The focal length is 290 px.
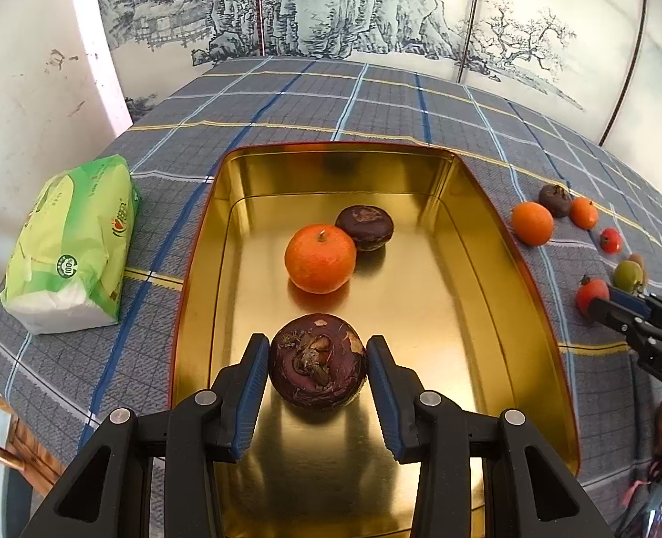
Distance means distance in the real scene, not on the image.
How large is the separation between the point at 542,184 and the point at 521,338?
0.246 m

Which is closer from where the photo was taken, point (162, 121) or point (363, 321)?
point (363, 321)

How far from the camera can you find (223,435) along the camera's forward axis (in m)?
0.063

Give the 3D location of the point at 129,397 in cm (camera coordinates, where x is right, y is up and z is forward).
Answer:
(-11.7, -7.6, 13.0)

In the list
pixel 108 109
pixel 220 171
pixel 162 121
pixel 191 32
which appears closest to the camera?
pixel 220 171

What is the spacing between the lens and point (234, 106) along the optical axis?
0.340m

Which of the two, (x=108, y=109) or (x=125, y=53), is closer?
(x=125, y=53)

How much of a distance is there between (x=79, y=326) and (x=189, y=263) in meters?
0.114

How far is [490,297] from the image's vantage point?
0.175 meters

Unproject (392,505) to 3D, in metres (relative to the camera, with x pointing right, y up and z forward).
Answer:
(0.033, -0.119, 0.110)

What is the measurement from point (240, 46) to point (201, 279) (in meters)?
0.708

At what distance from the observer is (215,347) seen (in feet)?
0.504

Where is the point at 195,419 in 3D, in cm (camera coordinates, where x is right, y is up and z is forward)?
(-3.5, -3.9, 6.3)

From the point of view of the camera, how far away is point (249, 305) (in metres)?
0.172

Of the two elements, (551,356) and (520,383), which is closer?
(551,356)

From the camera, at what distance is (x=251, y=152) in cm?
18.9

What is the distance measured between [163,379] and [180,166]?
21.2 cm

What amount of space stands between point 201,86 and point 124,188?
34.3 cm

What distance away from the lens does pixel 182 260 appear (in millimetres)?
189

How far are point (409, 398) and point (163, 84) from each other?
0.938 m

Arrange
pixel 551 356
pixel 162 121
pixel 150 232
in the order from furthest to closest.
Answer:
1. pixel 162 121
2. pixel 150 232
3. pixel 551 356

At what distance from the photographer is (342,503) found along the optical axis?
11.0cm

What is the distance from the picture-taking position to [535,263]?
0.206 meters
